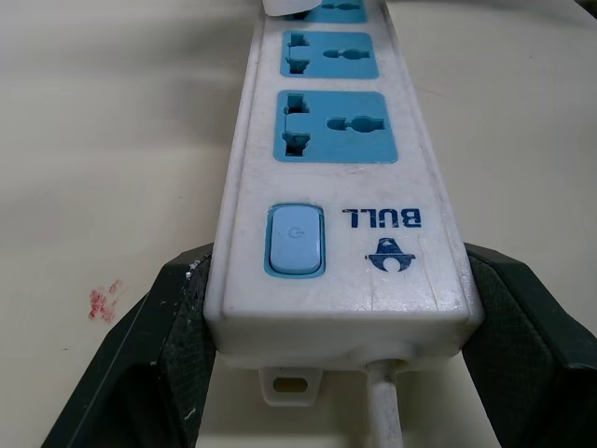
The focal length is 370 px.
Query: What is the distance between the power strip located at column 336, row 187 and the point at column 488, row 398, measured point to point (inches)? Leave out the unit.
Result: 2.2
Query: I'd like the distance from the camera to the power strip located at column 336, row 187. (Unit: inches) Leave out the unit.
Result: 3.5
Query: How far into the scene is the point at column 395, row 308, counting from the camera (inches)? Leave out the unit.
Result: 2.8
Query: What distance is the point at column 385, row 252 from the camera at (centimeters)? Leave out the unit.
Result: 7.9
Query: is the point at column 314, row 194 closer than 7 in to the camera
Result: yes
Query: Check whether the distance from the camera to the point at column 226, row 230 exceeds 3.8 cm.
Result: yes
